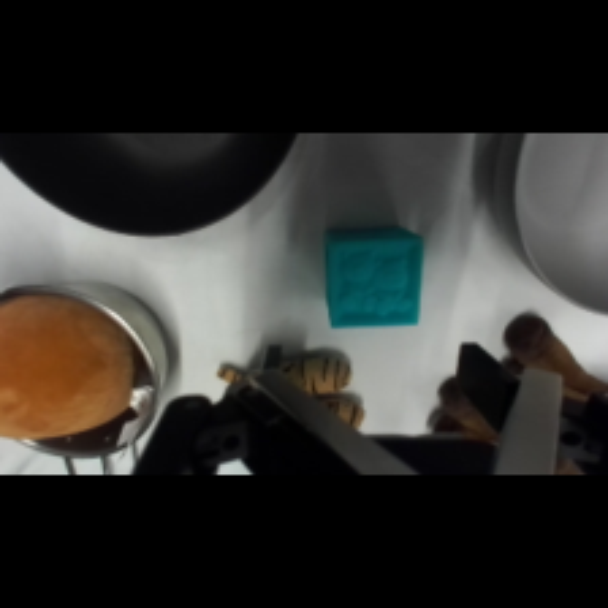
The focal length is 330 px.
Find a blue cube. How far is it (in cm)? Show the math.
Location: (375, 278)
Endpoints: (327, 278), (422, 278)
Size in the image = 422 − 327 = 95 px
Real size ≈ 5.8 cm
Distance = focal length × real size ÷ size in the image = 330 × 5.8 ÷ 95 = 20.1 cm
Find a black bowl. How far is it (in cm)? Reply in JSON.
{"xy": [145, 185], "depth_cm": 21.6}
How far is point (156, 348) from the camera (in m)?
0.237
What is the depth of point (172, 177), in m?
0.222
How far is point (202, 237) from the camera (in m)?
0.240
